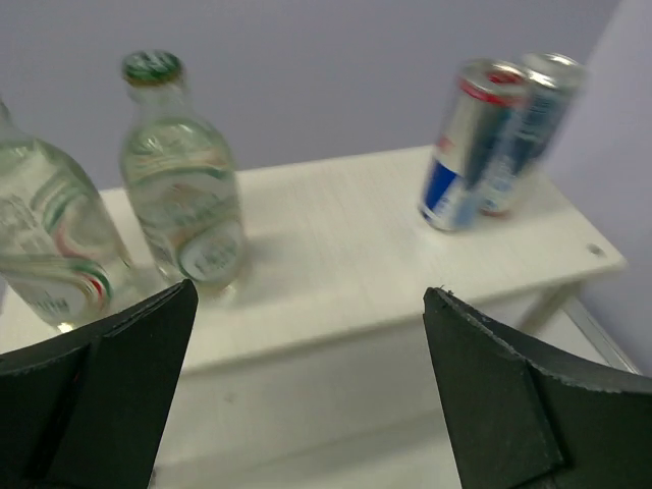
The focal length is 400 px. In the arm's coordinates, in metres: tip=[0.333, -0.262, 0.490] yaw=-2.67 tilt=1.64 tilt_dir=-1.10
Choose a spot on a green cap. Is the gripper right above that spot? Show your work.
Green cap: pixel (146, 68)
Where the gripper would land: (295, 423)
Gap right in the image ≈ -0.084 m
Gap up in the image ≈ 0.102 m
Image right, in the arm's axes = (cos(yaw), sin(yaw)) = (cos(-2.67), sin(-2.67)) = (-0.891, -0.454)
Image up, in the arm's axes = (-sin(yaw), cos(yaw)) = (0.454, -0.891)
Move = gap right · image right + gap up · image up = -0.084 · (-0.891, -0.454) + 0.102 · (0.454, -0.891) = (0.121, -0.053) m
Target = tip + move = (0.333, -0.262) + (0.121, -0.053) = (0.454, -0.315) m
Distance to move = √(0.121² + (-0.053)²) = 0.132 m
Lined up (within 0.02 m)? 0.132 ≥ 0.02, so no
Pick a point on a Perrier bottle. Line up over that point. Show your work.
Perrier bottle: pixel (177, 162)
Where the gripper would land: (295, 423)
Gap right in the image ≈ -0.074 m
Gap up in the image ≈ 0.091 m
Image right, in the arm's axes = (cos(yaw), sin(yaw)) = (cos(-2.67), sin(-2.67)) = (-0.891, -0.454)
Image up, in the arm's axes = (-sin(yaw), cos(yaw)) = (0.454, -0.891)
Move = gap right · image right + gap up · image up = -0.074 · (-0.891, -0.454) + 0.091 · (0.454, -0.891) = (0.107, -0.047) m
Target = tip + move = (0.333, -0.262) + (0.107, -0.047) = (0.440, -0.309) m
Distance to move = √(0.107² + (-0.047)²) = 0.117 m
Already lined up (within 0.02 m)? 0.117 ≥ 0.02, so no
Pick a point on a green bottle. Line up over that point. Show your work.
Green bottle: pixel (64, 259)
Where the gripper would land: (295, 423)
Gap right in the image ≈ -0.127 m
Gap up in the image ≈ 0.047 m
Image right, in the arm's axes = (cos(yaw), sin(yaw)) = (cos(-2.67), sin(-2.67)) = (-0.891, -0.454)
Image up, in the arm's axes = (-sin(yaw), cos(yaw)) = (0.454, -0.891)
Move = gap right · image right + gap up · image up = -0.127 · (-0.891, -0.454) + 0.047 · (0.454, -0.891) = (0.134, 0.016) m
Target = tip + move = (0.333, -0.262) + (0.134, 0.016) = (0.467, -0.246) m
Distance to move = √(0.134² + 0.016²) = 0.135 m
Already lined up (within 0.02 m)? 0.135 ≥ 0.02, so no
